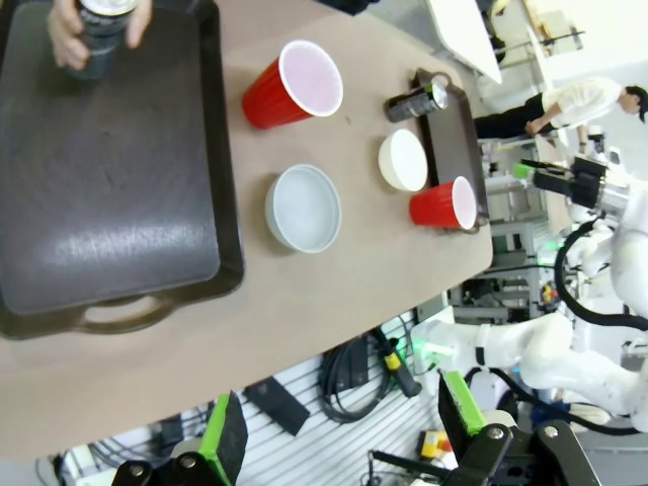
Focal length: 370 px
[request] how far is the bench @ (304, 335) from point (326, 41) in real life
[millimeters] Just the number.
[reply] 519
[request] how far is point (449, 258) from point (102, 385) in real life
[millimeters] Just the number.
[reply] 824
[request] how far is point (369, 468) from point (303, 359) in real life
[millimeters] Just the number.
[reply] 589
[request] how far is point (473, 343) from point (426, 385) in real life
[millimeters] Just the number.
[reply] 207
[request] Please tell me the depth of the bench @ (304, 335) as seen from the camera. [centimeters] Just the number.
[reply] 54.4
